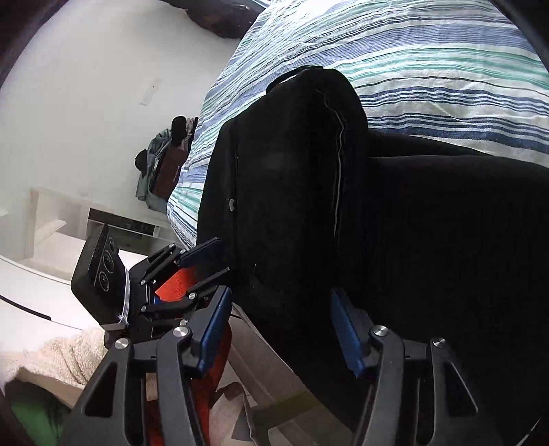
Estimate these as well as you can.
Query: Less than 3200 millimeters between the lens and point 155,139? (yes/no)
Result: Yes
Query: How much more distant from the viewpoint is point 163,175 than point 199,353 (mm)? Leave out the unit.
Result: 1465
Query: How far is point 366,331 from point 199,353 (mm)? Leave out the unit.
Result: 65
Query: Is point 348,283 out past 53 millimeters from the camera? (yes/no)
Result: Yes
Query: Would point 413,268 be more than 60 millimeters from the camera in this shot? (yes/no)
Result: Yes
Query: Depth reading at point 447,285 (mm)? Leave out the unit.
Result: 79
